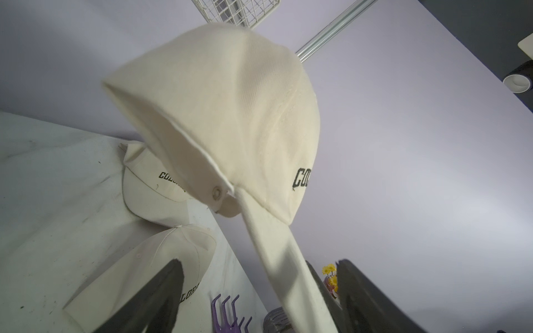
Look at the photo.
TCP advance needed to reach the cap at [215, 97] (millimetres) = 20
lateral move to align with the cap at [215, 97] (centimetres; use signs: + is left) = 2
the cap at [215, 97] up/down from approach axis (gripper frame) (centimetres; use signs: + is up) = 8
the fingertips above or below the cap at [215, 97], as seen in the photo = below
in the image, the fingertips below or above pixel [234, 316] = above
